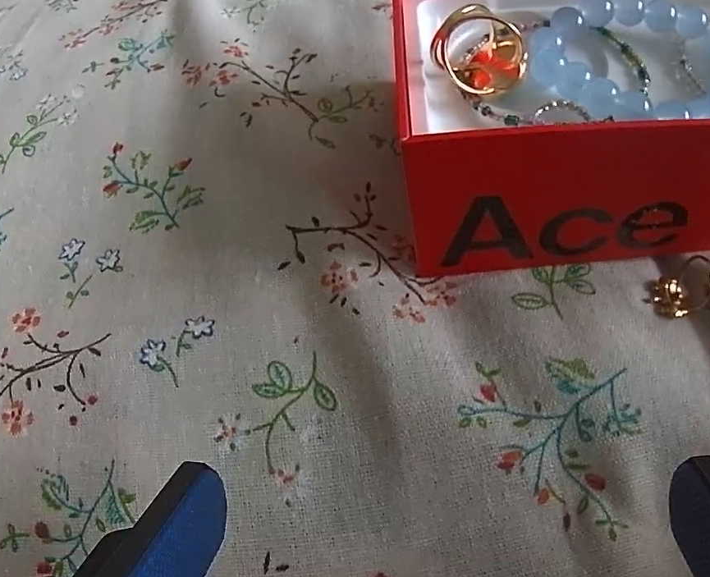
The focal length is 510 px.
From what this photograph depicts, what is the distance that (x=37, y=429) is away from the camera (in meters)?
0.16

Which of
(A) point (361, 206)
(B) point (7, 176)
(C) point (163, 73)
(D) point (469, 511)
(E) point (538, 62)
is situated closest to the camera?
(D) point (469, 511)

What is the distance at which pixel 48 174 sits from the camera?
0.702ft

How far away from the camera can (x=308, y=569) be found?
13.5cm

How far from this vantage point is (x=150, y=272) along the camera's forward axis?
0.18m

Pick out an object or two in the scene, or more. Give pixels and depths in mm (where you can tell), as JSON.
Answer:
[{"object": "flowered bedsheet", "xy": [122, 231], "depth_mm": 196}, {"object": "blue bead bracelet", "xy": [648, 66]}, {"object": "red box", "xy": [656, 181], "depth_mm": 141}]

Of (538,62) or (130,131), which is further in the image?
(130,131)

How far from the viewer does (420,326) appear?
16.6cm

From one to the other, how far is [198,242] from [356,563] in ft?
0.36

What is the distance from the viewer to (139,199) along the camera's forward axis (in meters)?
0.20

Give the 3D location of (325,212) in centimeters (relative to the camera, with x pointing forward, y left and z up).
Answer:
(18.9, 1.0, 2.4)

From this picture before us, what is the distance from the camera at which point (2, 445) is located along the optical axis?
15.5 centimetres

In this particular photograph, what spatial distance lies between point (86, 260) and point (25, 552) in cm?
9.6

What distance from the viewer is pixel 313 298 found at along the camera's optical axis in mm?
173

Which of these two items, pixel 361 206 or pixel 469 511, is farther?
pixel 361 206

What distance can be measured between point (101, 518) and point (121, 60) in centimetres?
19.9

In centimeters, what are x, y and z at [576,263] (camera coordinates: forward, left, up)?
(17.4, -6.7, 0.8)

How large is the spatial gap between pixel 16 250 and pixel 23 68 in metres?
0.13
